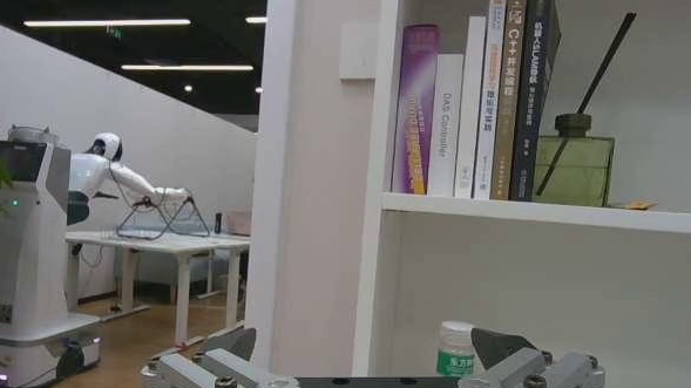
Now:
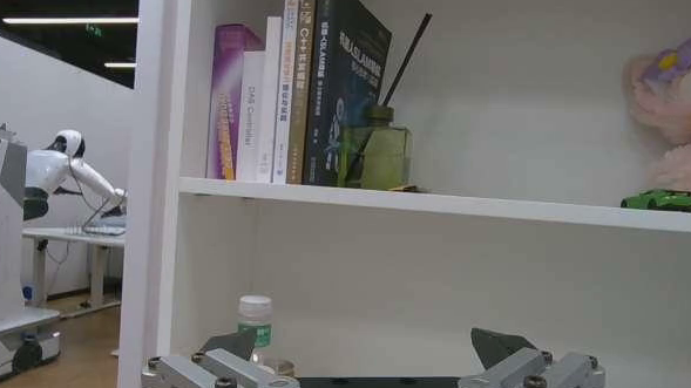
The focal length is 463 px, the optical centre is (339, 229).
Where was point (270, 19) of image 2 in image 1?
[473, 19]
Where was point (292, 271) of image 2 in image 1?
[442, 288]
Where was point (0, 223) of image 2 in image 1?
[46, 228]
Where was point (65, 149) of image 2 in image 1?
[103, 152]
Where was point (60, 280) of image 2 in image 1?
[91, 284]
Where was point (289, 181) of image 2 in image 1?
[493, 196]
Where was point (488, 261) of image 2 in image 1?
[668, 280]
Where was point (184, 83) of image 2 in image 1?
[389, 90]
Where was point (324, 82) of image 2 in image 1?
[537, 89]
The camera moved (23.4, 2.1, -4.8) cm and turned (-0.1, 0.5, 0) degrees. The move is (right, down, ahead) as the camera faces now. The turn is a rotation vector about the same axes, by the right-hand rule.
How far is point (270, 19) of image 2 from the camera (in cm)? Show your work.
Match in image 1: (473, 19)
Lens distortion: small
Corrected for the turn = (473, 19) rotated by (0.1, -0.5, 0) degrees = (469, 19)
Shift in x = 469 - 270 = 199 px
Pixels from centre = 469 - 339 = 130 px
Depth = (focal length · move right - pixels from centre · move ahead) / shift = (463 · 23.4 - 130 · (-4.8)) / 199 = (10834.2 - (-624)) / 199 = 11458.2 / 199 = 57.6 cm
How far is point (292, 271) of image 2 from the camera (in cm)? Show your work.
Match in image 1: (442, 288)
Lens distortion: small
Corrected for the turn = (442, 288) rotated by (0.1, -0.5, 0) degrees = (438, 287)
Shift in x = 438 - 292 = 146 px
Pixels from centre = 438 - 339 = 99 px
Depth = (focal length · move right - pixels from centre · move ahead) / shift = (463 · 23.4 - 99 · (-4.8)) / 146 = (10834.2 - (-475.2)) / 146 = 11309.4 / 146 = 77.5 cm
